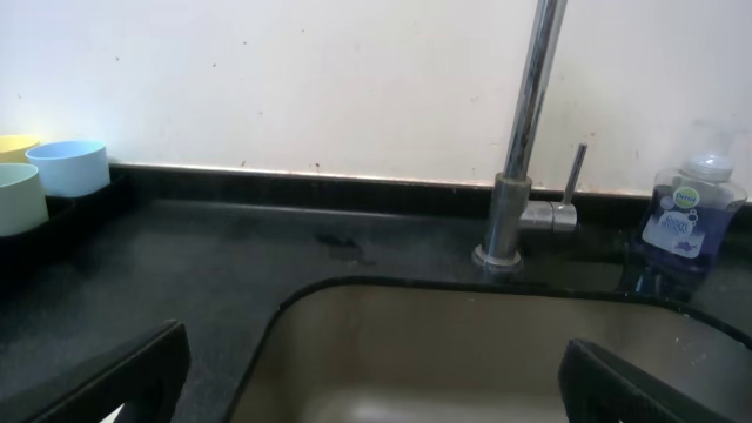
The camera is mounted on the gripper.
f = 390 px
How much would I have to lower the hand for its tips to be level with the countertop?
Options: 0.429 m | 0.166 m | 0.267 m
0.166 m
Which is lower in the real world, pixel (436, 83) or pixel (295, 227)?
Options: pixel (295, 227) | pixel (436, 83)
pixel (295, 227)
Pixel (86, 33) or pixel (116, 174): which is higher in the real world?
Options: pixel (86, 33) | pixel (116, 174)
pixel (86, 33)
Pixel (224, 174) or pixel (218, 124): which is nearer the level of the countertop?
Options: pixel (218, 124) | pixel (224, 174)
pixel (224, 174)
